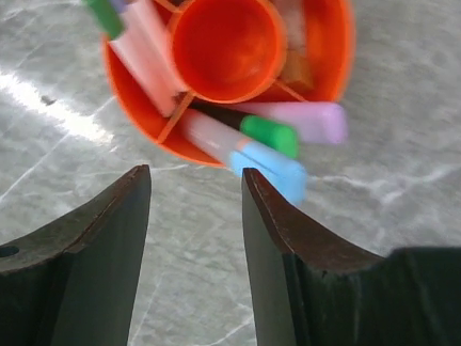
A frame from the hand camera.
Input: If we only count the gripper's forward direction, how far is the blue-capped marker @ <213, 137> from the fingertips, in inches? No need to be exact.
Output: Roughly 3 inches
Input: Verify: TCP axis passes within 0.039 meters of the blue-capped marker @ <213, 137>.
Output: No
